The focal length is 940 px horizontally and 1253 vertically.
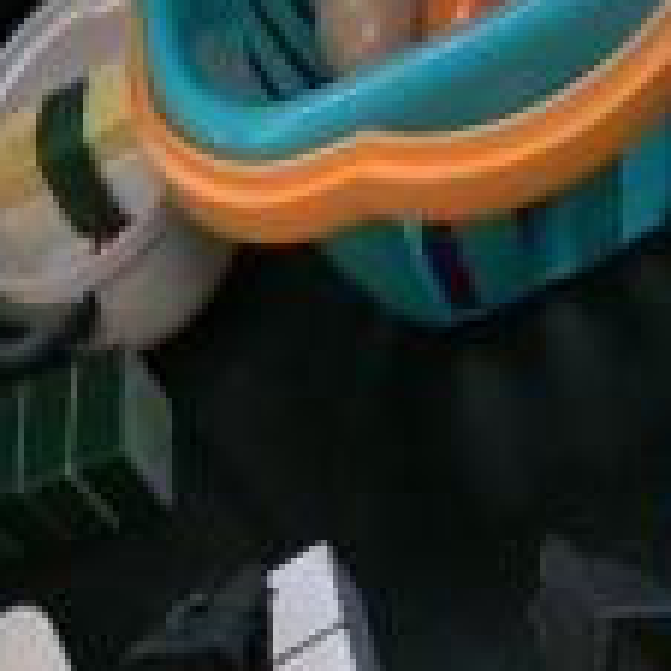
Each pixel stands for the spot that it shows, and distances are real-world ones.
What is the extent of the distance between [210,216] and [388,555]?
0.402 ft

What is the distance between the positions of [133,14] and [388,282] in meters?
0.098

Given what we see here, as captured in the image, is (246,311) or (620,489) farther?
(246,311)

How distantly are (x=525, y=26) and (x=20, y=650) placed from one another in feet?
0.722

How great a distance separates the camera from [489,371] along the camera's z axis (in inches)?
12.96

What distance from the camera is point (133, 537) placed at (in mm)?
352

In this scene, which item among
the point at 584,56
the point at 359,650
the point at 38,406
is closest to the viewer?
the point at 584,56

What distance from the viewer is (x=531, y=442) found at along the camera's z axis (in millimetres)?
313

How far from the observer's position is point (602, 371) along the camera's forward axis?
31.4cm

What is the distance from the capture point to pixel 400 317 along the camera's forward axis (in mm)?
352

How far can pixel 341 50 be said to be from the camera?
361 millimetres

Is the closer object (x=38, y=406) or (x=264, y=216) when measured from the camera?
(x=264, y=216)

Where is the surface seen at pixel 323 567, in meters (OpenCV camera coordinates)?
(-0.003, 0.052, 0.278)

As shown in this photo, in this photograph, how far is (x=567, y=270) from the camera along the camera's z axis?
31.6 cm

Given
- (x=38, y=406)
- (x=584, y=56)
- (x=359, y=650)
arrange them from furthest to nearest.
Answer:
(x=38, y=406)
(x=359, y=650)
(x=584, y=56)

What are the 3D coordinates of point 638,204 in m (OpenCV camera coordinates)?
(0.096, -0.030, 0.298)

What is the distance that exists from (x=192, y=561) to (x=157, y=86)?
5.71 inches

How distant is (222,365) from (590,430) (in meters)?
0.145

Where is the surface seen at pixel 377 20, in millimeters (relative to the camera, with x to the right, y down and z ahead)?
(16, -86, 355)

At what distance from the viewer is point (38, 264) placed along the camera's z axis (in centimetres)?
36.0

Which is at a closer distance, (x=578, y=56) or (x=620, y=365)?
(x=578, y=56)

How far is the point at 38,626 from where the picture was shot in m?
0.311

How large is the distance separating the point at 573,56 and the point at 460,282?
10.0 cm
